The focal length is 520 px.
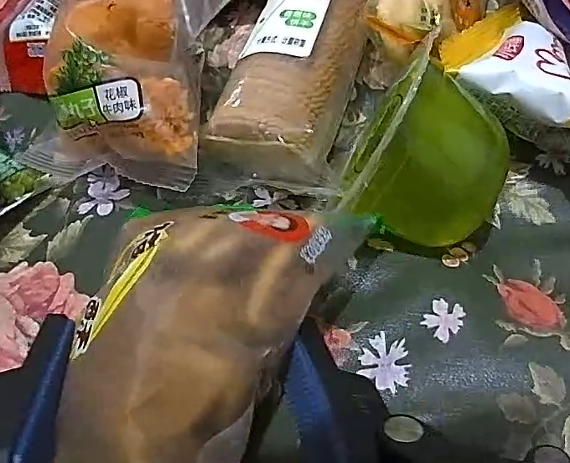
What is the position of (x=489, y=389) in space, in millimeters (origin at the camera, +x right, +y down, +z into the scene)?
(50, 37, 113)

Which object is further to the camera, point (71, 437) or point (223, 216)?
point (223, 216)

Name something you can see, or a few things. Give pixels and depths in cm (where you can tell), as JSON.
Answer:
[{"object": "fried-snack pouch", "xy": [126, 70], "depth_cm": 13.2}, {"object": "green jelly cup", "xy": [427, 162], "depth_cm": 12.2}, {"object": "cracker sleeve", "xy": [294, 59], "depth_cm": 14.3}, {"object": "clear biscuit bag", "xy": [192, 343]}]

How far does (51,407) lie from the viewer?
0.084 m

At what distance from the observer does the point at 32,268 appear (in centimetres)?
16.1

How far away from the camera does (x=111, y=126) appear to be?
0.136m

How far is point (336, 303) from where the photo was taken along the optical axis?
5.23 inches

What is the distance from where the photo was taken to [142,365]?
3.84 inches

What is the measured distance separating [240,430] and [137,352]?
0.027m

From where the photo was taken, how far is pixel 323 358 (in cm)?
10.2

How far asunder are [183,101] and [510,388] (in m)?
0.114

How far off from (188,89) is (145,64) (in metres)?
0.014

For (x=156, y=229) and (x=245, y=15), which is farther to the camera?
(x=245, y=15)

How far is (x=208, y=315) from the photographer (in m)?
0.104

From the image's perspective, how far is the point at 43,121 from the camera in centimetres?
19.9

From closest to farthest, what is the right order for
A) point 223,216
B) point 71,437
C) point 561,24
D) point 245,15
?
point 71,437 → point 223,216 → point 561,24 → point 245,15

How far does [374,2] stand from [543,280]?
0.317 feet

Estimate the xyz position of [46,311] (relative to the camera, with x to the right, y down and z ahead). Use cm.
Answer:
(-7.5, 2.7, 15.2)
